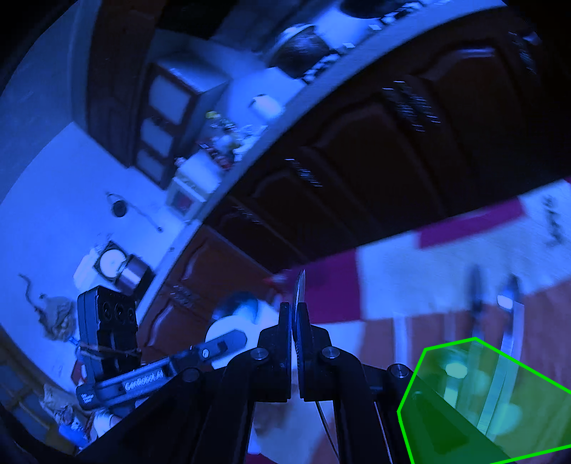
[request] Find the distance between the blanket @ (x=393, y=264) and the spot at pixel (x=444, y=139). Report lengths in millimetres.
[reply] 450 mm.
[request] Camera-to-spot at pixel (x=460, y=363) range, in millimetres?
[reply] 156 mm.
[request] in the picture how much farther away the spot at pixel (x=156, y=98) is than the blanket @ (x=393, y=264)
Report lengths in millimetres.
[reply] 589 mm.
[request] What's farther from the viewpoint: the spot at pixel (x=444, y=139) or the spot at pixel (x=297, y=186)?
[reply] The spot at pixel (x=297, y=186).
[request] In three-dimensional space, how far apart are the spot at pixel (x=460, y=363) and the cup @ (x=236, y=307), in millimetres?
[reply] 373 mm.
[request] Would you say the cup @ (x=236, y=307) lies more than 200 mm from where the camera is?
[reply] Yes.
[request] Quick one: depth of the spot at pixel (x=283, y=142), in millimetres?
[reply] 642 mm.
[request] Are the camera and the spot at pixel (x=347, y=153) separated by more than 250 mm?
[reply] Yes.
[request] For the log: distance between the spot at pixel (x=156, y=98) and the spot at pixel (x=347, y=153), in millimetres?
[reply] 1150 mm.
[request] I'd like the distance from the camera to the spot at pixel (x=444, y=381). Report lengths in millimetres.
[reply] 163 mm.
